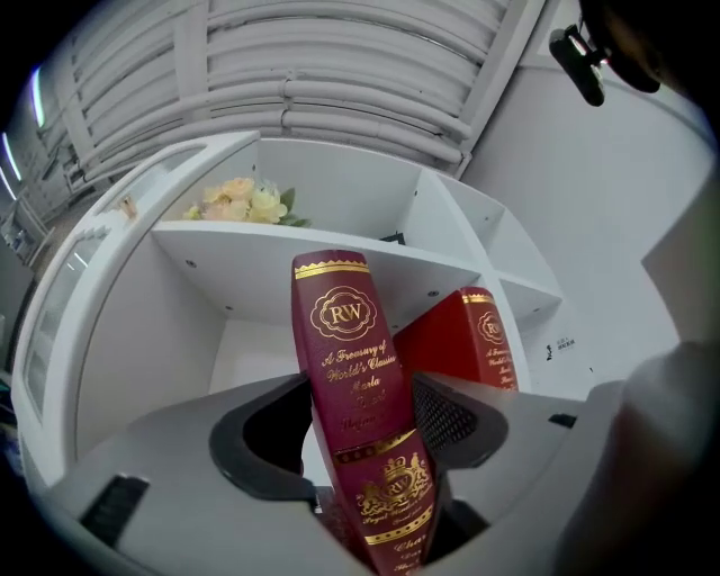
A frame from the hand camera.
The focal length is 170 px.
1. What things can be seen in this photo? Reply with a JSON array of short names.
["dark red book", "bright red book", "white shelf unit", "flowers", "gripper jaws", "ceiling pipes", "white wall"]
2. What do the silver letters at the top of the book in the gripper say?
The letters are gold, and say RW.
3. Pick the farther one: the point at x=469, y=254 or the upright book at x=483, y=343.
the point at x=469, y=254
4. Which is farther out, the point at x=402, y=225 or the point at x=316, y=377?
the point at x=402, y=225
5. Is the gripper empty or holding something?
The gripper is holding a book-like object between its jaws.
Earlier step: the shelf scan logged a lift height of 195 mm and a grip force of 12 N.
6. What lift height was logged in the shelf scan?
195 mm
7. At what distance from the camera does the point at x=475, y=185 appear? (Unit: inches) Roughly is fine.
35 in
